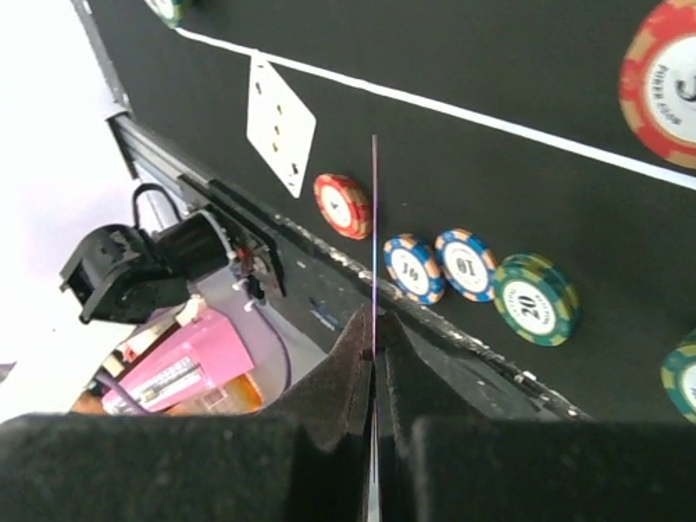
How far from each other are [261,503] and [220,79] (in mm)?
402

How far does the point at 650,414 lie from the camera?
8.50 inches

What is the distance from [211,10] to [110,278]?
24.4 cm

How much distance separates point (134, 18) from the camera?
0.48m

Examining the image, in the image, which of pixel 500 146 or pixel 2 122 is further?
pixel 2 122

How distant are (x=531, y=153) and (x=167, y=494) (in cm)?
19.2

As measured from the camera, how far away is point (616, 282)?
19.7 centimetres

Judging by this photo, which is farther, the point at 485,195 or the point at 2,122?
the point at 2,122

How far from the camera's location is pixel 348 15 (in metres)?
0.24

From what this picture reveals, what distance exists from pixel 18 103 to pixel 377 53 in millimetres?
612

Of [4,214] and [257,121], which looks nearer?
[257,121]

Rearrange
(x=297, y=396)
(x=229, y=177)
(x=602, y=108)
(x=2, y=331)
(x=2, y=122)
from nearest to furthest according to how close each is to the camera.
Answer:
(x=297, y=396), (x=602, y=108), (x=229, y=177), (x=2, y=122), (x=2, y=331)

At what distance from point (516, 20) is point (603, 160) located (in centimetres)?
5.5

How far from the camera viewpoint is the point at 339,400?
0.09m

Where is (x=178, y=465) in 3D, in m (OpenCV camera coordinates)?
(-0.010, 0.012, 0.032)

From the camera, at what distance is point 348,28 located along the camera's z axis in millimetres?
249

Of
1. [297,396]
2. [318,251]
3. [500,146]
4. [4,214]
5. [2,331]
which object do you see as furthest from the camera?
[2,331]

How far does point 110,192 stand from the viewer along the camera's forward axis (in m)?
0.80

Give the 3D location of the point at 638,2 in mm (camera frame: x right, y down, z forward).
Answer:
(79, -71, 141)

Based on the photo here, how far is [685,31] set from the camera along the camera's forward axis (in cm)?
11.8

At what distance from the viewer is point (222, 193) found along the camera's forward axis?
536 millimetres

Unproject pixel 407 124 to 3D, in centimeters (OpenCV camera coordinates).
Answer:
(2.8, -6.3, 24.9)

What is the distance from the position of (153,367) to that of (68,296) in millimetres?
332
